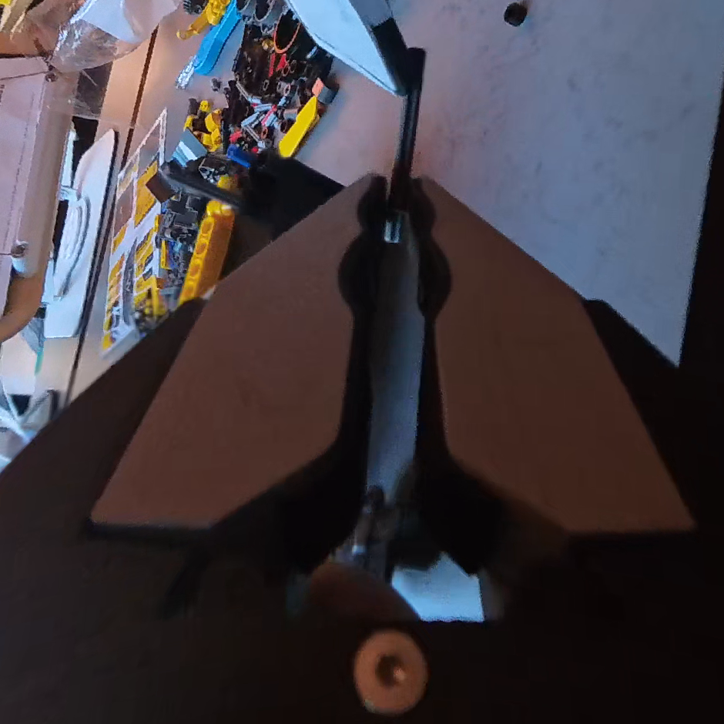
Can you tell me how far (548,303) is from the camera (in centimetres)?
9.3

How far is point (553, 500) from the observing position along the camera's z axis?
0.070 metres

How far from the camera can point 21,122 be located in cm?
57.8

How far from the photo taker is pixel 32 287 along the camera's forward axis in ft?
1.794

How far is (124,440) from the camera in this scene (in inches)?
3.08

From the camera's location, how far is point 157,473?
2.96 inches

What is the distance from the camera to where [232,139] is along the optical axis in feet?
1.265

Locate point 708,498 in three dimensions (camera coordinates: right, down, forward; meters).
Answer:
(0.038, 0.014, 0.069)

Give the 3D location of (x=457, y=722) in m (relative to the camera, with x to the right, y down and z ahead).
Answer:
(0.008, 0.026, 0.053)

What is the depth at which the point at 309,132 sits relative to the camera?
0.314 metres

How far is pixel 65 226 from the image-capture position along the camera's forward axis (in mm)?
768
